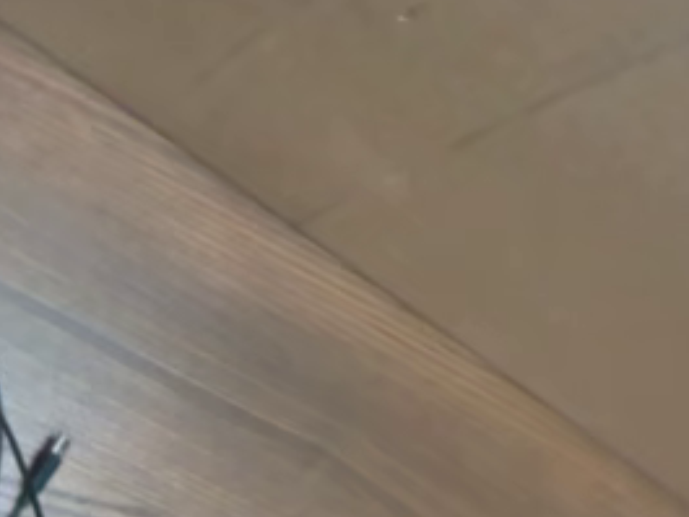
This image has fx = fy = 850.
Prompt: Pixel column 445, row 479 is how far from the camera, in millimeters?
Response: 737

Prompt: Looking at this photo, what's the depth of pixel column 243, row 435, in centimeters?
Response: 61.2

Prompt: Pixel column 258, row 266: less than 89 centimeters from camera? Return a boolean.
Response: True

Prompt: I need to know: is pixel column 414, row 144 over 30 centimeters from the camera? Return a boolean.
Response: True

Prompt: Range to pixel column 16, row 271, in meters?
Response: 0.531

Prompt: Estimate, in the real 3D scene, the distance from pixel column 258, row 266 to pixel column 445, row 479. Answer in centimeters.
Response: 25.4

